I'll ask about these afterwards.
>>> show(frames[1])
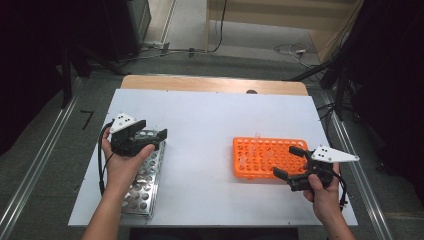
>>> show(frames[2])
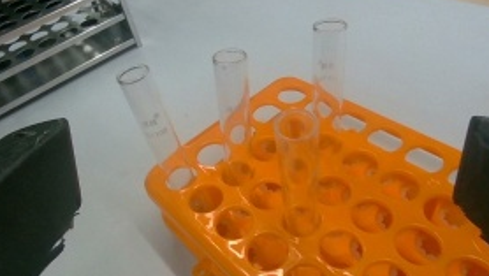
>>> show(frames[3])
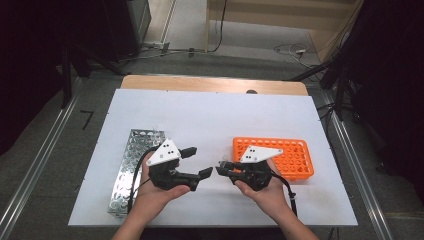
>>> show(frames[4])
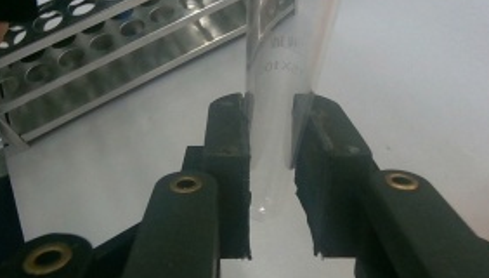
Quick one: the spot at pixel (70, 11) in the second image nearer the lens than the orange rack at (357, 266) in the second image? no
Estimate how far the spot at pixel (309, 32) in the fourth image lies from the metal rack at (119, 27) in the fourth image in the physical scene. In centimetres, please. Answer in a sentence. The Euclidean distance from the metal rack at (119, 27) in the fourth image to the spot at pixel (309, 32) in the fourth image measures 23.7 cm.
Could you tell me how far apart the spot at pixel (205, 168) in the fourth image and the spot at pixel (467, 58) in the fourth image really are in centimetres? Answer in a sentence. Measured point to point, the spot at pixel (205, 168) in the fourth image and the spot at pixel (467, 58) in the fourth image are 25.2 cm apart.
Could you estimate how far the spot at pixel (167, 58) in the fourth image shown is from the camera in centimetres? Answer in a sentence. The spot at pixel (167, 58) in the fourth image shown is at a depth of 28.5 cm.
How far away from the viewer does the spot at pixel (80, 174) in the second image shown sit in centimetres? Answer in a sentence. The camera is separated from the spot at pixel (80, 174) in the second image shown by 29.4 cm.
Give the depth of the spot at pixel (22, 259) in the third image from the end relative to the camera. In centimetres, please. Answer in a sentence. From where the picture was taken, the spot at pixel (22, 259) in the third image from the end is about 6.6 cm away.
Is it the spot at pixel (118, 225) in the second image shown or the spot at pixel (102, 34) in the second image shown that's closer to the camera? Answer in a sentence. When the spot at pixel (118, 225) in the second image shown and the spot at pixel (102, 34) in the second image shown are compared by distance to the camera, the closer is the spot at pixel (118, 225) in the second image shown.
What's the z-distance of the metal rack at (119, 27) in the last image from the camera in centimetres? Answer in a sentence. Along the camera's viewing axis, the metal rack at (119, 27) in the last image is 26.9 cm out.
